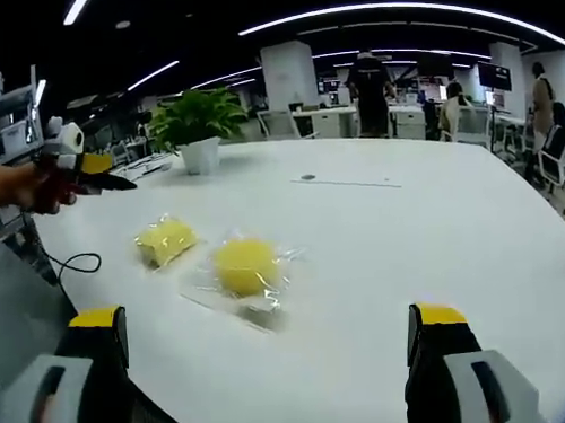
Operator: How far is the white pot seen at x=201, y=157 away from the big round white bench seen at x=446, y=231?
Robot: approx. 78.5 centimetres
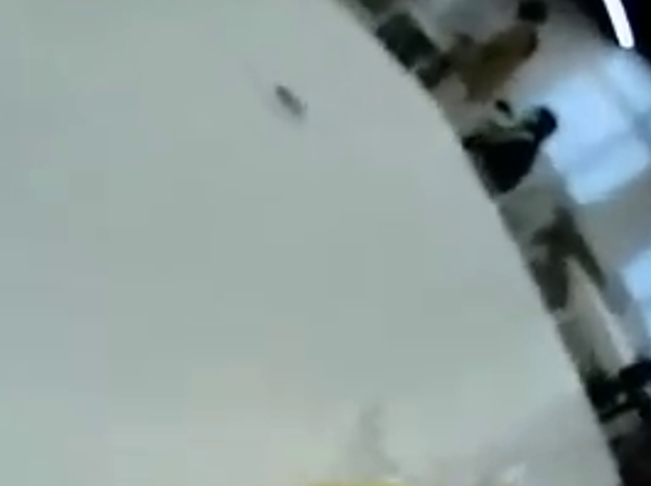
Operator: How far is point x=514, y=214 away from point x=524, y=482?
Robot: approx. 445.3 centimetres
